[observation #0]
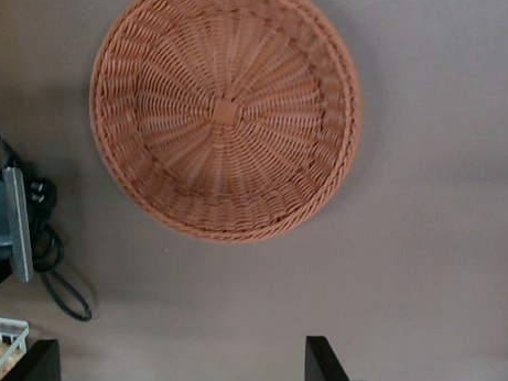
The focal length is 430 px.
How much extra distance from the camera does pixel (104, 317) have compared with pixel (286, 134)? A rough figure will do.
Roughly 6 inches farther from the camera.
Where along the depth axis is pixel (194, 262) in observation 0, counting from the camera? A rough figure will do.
I'd say 23 inches.
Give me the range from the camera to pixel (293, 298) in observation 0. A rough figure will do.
Estimated at 23 inches.
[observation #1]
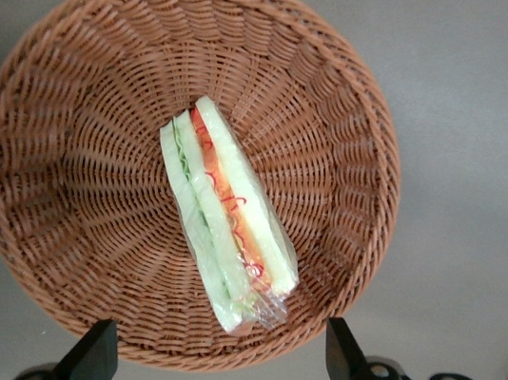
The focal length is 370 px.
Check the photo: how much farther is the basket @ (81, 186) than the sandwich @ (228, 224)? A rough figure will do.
Around 3 inches, I think.
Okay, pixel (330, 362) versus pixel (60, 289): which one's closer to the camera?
Looks like pixel (330, 362).
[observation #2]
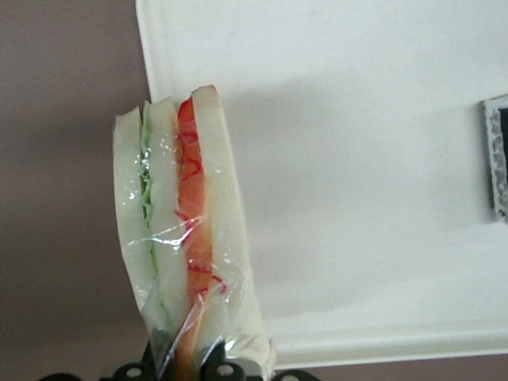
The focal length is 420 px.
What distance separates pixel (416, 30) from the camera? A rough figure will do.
Approximately 9 inches.
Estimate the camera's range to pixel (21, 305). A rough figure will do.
Roughly 11 inches from the viewpoint.
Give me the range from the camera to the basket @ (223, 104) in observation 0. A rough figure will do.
Approximately 19 inches.
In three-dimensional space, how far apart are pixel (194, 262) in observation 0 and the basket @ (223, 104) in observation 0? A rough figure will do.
Roughly 9 inches.
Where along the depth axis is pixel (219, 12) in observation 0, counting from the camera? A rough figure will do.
Pixel (219, 12) in observation 0 sits about 18 inches away.
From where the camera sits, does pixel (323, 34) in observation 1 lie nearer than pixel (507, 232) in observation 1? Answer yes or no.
yes
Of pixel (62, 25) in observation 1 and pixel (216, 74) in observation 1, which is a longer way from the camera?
I think pixel (216, 74) in observation 1.
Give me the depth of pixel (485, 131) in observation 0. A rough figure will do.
Roughly 19 inches from the viewpoint.
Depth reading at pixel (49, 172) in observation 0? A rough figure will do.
The depth is 22 inches.
